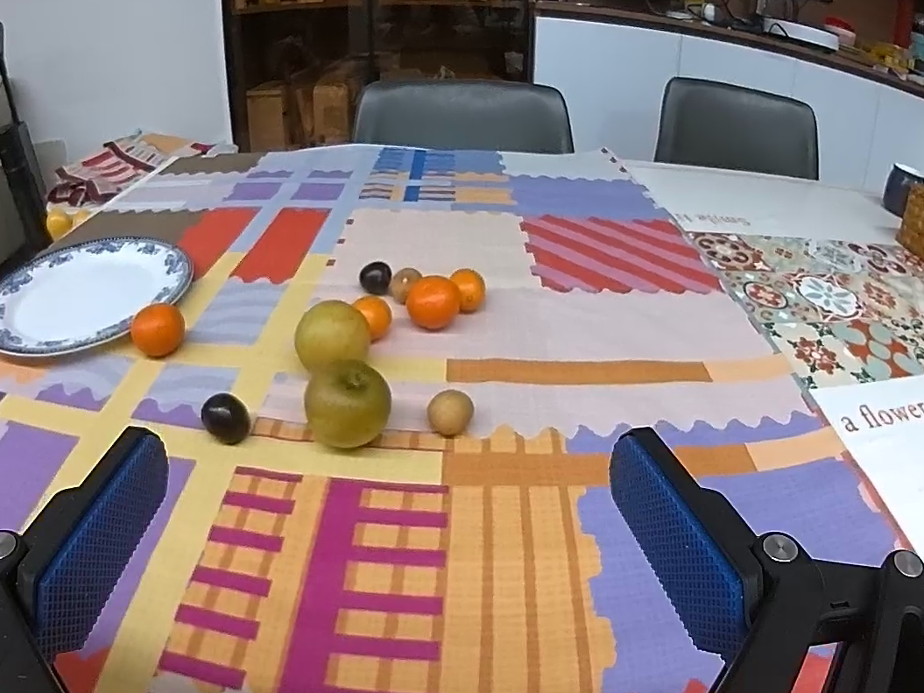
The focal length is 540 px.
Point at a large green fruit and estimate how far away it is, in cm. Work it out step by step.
Pixel: (348, 396)
Edge pixels: (347, 360), (347, 448)
Apparent span = 448 - 360 = 88 px
True span ≈ 4.8 cm
Depth = focal length × true span / apparent span = 540 × 4.8 / 88 = 29.5 cm
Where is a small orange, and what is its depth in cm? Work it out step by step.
Pixel: (435, 297)
Edge pixels: (405, 303), (460, 303)
Apparent span = 460 - 405 = 55 px
True span ≈ 3.9 cm
Depth = focal length × true span / apparent span = 540 × 3.9 / 55 = 38.3 cm
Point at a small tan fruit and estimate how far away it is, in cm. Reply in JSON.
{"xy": [450, 408], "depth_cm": 29.7}
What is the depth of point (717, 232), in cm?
55.9
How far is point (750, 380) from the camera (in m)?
0.323
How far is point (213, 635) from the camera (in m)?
0.188
